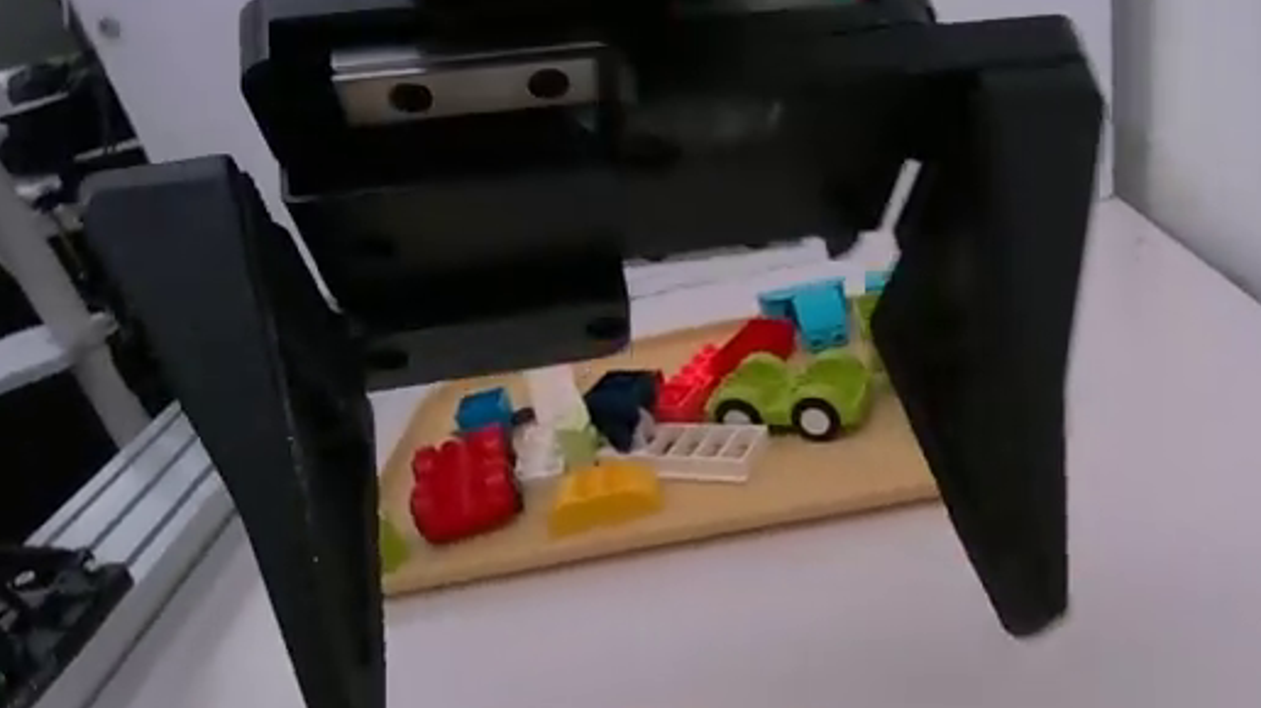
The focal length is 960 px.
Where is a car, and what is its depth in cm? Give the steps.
Location: (819, 401)
Edges: (712, 396), (871, 396)
Size in pixels = 871 − 712 = 159 px
True size ≈ 9.5 cm
Distance = focal length × true size / size in pixels = 960 × 9.5 / 159 = 57.4 cm
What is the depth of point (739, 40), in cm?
13.5
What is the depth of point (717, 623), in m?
0.448
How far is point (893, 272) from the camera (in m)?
0.176
